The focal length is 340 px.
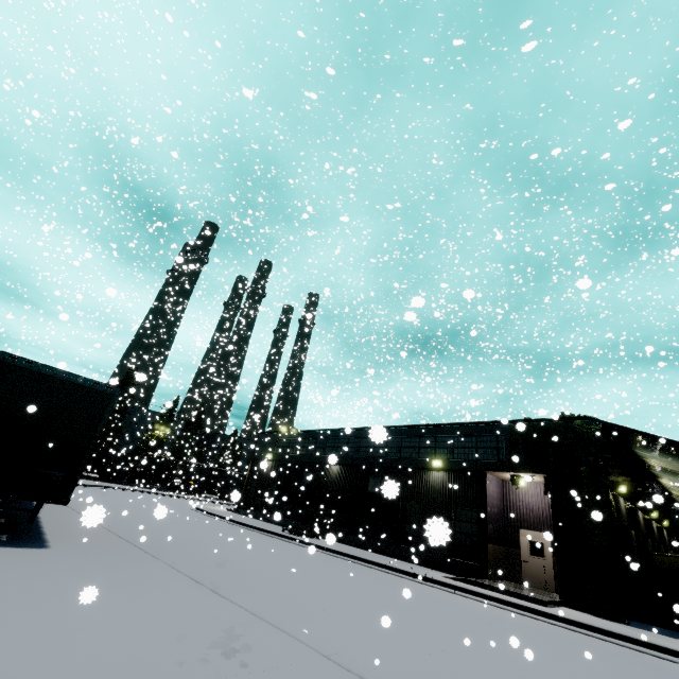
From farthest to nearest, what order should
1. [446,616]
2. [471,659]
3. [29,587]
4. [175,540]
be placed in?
1. [175,540]
2. [446,616]
3. [471,659]
4. [29,587]

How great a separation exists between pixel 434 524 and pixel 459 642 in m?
7.93

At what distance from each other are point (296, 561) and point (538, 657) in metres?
9.20

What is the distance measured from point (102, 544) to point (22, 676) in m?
7.23

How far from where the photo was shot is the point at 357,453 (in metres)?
25.9

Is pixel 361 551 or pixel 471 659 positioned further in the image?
pixel 361 551

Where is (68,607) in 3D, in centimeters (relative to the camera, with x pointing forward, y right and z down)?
(475, -379, 374)

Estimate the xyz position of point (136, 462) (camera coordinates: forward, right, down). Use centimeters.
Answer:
(5931, -3549, 2141)

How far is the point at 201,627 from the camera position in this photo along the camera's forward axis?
493 cm

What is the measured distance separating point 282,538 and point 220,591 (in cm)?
1610

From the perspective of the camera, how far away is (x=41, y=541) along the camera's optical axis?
8.08m

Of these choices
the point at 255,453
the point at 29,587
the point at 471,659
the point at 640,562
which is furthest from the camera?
the point at 255,453

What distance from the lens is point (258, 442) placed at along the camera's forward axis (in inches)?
1416

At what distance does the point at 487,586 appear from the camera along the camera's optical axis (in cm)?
1459

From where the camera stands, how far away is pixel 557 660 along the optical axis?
7.68 meters

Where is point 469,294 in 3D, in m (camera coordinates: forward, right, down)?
(5.16, 1.98, -0.69)

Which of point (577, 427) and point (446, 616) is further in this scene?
point (577, 427)

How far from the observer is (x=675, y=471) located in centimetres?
1803

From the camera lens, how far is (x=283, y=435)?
109 ft

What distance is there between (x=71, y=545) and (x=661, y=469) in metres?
26.9

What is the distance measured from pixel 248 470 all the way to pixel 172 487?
2758 centimetres

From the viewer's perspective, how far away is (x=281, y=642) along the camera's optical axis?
4.96 m

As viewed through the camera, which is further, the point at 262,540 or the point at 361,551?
the point at 361,551
